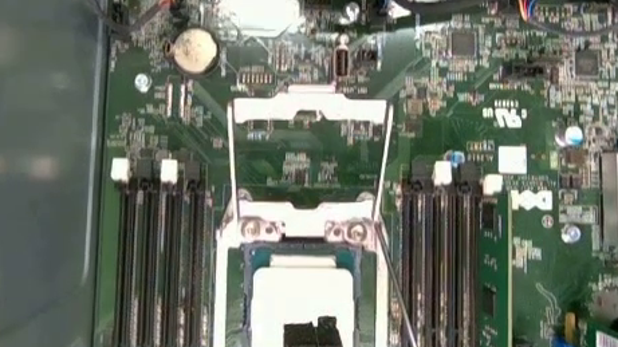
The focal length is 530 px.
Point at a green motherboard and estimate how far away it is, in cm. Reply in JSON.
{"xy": [495, 131], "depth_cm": 24.2}
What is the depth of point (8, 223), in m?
0.162
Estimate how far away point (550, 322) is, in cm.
23.5
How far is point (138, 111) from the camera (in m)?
0.241
